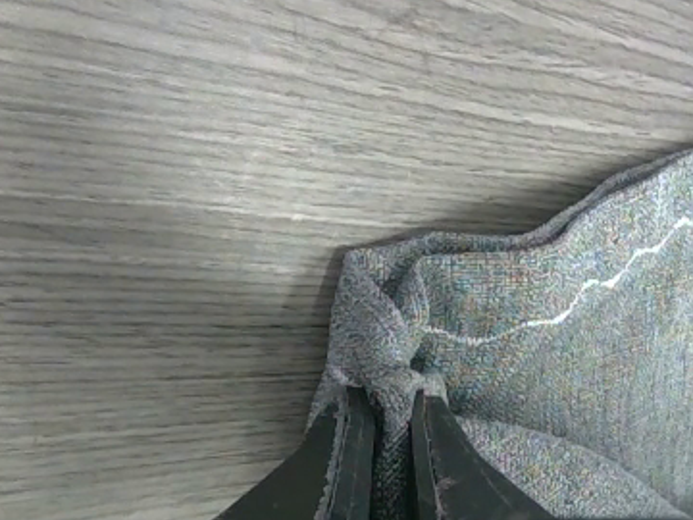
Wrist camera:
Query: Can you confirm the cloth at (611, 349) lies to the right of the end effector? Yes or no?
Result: Yes
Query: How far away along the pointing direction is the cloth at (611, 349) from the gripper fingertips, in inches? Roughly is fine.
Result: It's 2 inches.
